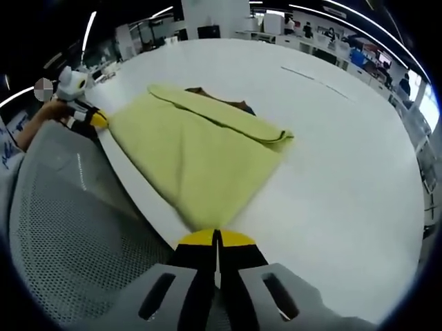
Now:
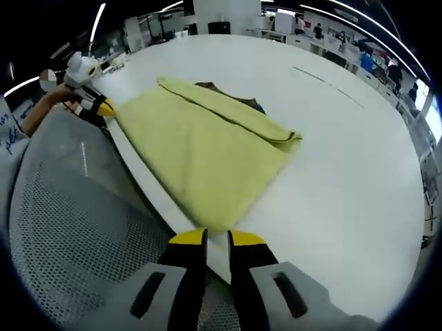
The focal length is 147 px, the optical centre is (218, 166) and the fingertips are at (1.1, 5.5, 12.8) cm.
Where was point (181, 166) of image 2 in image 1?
[174, 171]
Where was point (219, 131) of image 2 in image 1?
[210, 135]
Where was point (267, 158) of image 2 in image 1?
[259, 158]
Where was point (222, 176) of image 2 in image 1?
[213, 180]
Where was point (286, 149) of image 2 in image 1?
[277, 148]
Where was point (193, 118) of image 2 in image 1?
[184, 124]
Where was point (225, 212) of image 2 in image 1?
[217, 214]
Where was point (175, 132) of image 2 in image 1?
[165, 140]
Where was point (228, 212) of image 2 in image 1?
[219, 214]
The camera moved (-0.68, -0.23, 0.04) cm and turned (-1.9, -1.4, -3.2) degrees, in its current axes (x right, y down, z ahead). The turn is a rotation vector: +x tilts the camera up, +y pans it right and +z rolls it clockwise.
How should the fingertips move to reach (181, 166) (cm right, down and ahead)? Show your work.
Match in image 1: (174, 171)
Lens distortion: small
With the camera's turn undone = (174, 171) rotated by (1.9, 1.4, 3.2) degrees = (178, 164)
Shift in x = 178 − 181 = -3 px, too small to triangulate
Depth ≈ 18.0 cm
Right of the camera = (x − centre x) × depth / focal length = (181 − 218) × 18.0 / 147 = -4.5 cm
Down from the camera = (y − centre y) × depth / focal length = (166 − 166) × 18.0 / 147 = 0.0 cm
From the fingertips = (right, down, depth) − fingertips = (-4.5, 0.0, 18.0) − (1.1, 5.5, 12.8) = (-5.6, -5.5, 5.2) cm
Between the fingers? no
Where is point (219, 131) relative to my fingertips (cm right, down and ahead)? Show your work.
Match in image 1: (210, 135)
Lens distortion: small
With the camera's turn undone = (210, 135) rotated by (1.9, 1.4, 3.2) degrees = (215, 130)
Shift in x = 215 − 219 = -4 px, too small to triangulate
Depth ≈ 20.7 cm
Right of the camera = (x − centre x) × depth / focal length = (219 − 218) × 20.7 / 147 = 0.1 cm
Down from the camera = (y − centre y) × depth / focal length = (131 − 166) × 20.7 / 147 = -4.9 cm
From the fingertips = (right, down, depth) − fingertips = (0.1, -4.9, 20.7) − (1.1, 5.5, 12.8) = (-1.0, -10.4, 7.9) cm
Between the fingers? no
